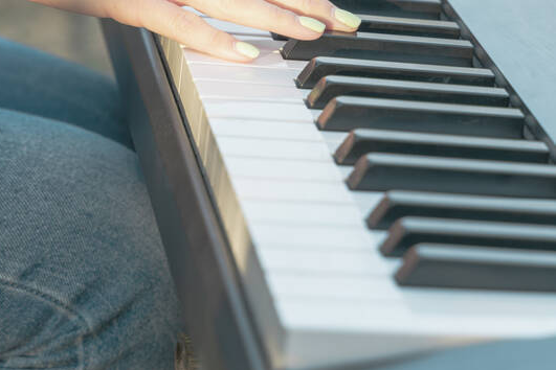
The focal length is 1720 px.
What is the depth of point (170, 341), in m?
0.820
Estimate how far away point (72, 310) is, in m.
0.786
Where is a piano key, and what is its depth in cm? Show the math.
Location: (438, 147)
Edge pixels: (338, 144), (547, 149)
Size in the image = sqrt((547 - 338)**2 + (149 - 144)**2) = 209 px
Real size ~ 8.5 cm
Depth = focal length * real size / size in the image = 1720 * 8.5 / 209 = 70.0 cm
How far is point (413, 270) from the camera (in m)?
0.638
